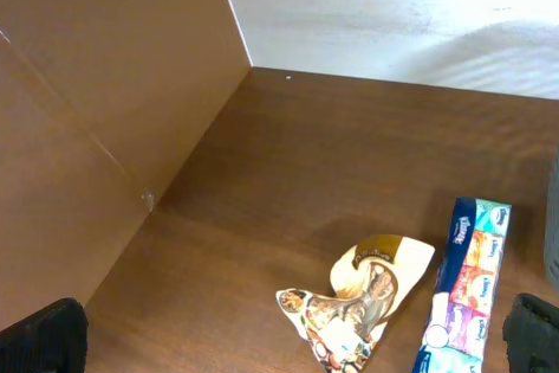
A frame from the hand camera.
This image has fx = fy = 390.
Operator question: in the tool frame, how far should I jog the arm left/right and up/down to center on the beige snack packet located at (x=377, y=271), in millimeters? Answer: Go 85 mm to the right and 263 mm down.
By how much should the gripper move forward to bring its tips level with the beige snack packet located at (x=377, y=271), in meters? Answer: Close to 0.343 m.
